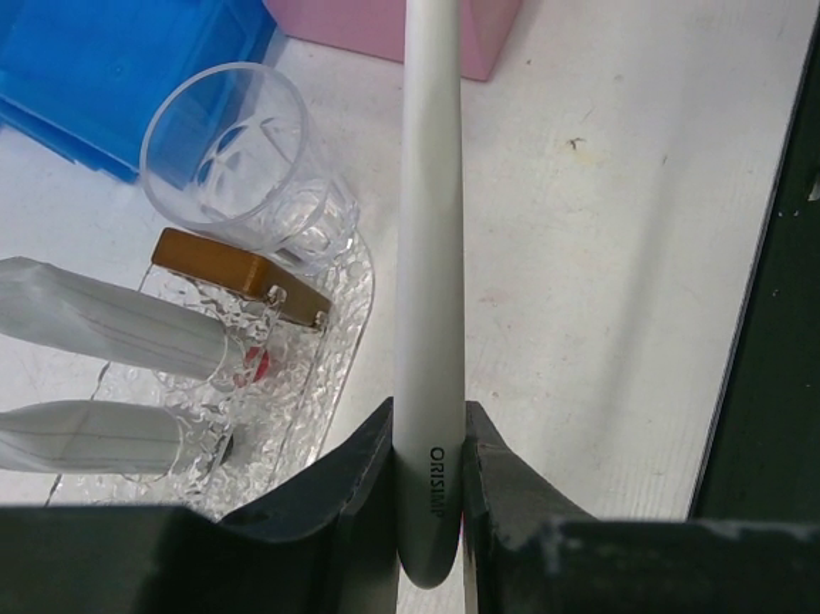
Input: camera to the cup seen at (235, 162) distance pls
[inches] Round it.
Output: Roughly 12in.
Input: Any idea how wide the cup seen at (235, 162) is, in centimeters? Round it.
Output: 11cm
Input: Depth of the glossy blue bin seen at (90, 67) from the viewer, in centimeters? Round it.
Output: That's 39cm.
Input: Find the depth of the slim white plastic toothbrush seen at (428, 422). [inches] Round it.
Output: Depth: 4in.
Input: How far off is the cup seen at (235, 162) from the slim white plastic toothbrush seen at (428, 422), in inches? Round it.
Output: I get 10in.
